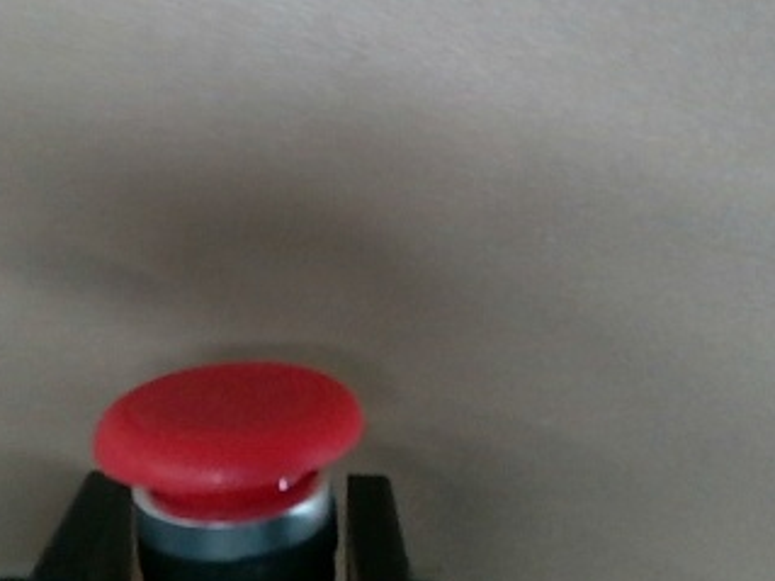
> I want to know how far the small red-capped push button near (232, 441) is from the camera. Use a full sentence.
The small red-capped push button near (232, 441) sits 13.2 cm from the camera.
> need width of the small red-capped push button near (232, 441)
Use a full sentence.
The real-world width of the small red-capped push button near (232, 441) is close to 3.7 cm.
